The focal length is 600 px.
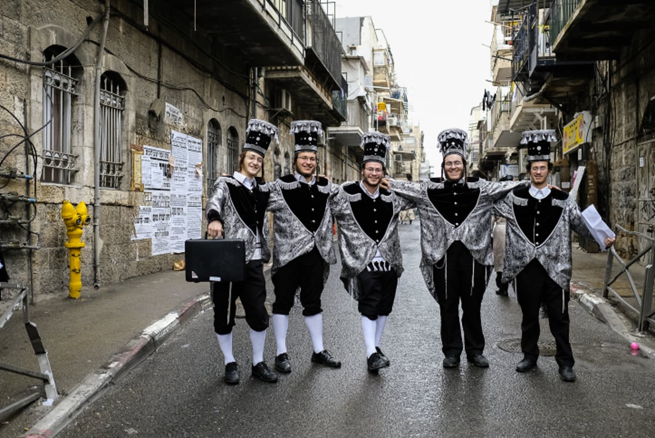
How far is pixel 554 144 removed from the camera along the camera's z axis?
22609 millimetres

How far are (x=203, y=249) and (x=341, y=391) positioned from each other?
1.46 m

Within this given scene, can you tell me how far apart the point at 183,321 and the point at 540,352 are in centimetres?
397

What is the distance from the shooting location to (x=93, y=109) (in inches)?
342

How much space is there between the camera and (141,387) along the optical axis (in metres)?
4.59

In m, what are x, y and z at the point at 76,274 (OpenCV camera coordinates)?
(-3.27, 0.72, 7.73)

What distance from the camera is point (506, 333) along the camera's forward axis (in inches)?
252

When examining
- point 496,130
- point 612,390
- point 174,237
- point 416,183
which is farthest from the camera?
point 496,130

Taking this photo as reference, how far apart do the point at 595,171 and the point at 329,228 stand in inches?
458

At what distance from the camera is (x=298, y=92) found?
66.2 feet

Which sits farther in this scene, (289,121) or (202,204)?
(289,121)

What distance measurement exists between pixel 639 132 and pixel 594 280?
12.4 feet

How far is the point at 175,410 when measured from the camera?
13.1ft

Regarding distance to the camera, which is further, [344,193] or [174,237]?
[174,237]

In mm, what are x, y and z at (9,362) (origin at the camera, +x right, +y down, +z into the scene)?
(-2545, 1149, 4766)

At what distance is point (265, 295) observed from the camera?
4898 mm

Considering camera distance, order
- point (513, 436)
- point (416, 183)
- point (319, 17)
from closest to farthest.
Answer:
point (513, 436) < point (416, 183) < point (319, 17)

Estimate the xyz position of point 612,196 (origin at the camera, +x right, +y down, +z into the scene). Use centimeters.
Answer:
(680, -55, 1419)

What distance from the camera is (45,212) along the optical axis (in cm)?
752

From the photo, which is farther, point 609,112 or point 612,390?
point 609,112

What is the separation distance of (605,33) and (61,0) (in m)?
9.99

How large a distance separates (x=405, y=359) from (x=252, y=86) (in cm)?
1251

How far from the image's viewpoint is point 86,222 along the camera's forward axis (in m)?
7.93
